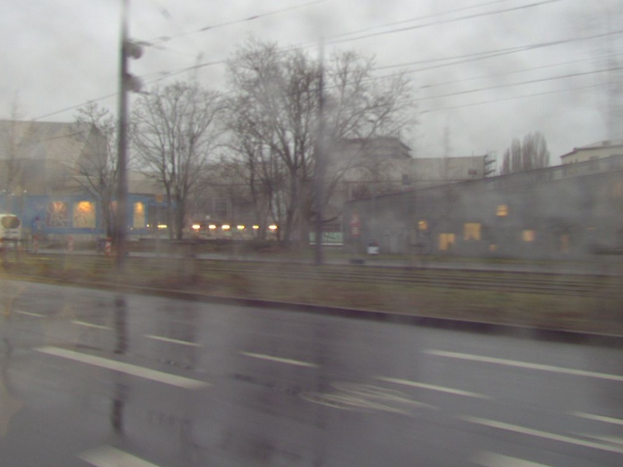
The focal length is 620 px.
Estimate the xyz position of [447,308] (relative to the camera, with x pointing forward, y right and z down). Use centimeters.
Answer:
(1192, 260, 139)

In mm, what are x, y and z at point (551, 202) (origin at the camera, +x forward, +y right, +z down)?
(40447, 15617, -2015)

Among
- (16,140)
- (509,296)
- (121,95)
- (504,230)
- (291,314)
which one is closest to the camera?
(291,314)

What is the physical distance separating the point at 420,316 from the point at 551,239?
108 ft

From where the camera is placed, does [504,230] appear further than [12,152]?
Yes

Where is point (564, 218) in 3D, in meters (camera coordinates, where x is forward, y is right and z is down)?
(39.88, 16.21, -0.94)

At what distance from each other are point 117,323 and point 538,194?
3106 cm

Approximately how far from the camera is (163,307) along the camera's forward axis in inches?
508

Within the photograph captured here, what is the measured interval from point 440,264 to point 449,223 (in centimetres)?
256

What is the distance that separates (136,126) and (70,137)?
7.83 m

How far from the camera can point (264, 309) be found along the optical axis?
11.5 m

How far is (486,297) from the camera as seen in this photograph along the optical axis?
13.9 metres

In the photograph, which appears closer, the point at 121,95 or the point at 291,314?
the point at 291,314

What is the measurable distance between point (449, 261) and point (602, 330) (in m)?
37.3

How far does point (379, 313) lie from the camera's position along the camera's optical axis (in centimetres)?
1063

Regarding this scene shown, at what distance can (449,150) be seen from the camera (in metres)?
38.5

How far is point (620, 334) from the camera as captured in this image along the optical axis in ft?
27.7

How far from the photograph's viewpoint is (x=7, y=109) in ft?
70.6

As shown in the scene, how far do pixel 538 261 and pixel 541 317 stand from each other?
107 ft

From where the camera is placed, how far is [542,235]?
134ft

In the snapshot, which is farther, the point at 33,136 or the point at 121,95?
the point at 33,136

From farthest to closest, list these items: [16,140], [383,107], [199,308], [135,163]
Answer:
1. [383,107]
2. [135,163]
3. [16,140]
4. [199,308]

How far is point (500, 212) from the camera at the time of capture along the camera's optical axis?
140ft
